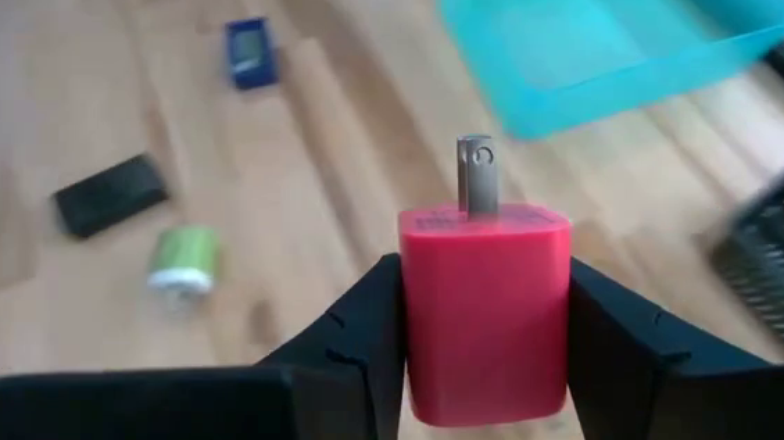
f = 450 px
Given the blue clock at (249,43) and the red charger block at (486,261), return the one farther from the camera. -> That would be the blue clock.
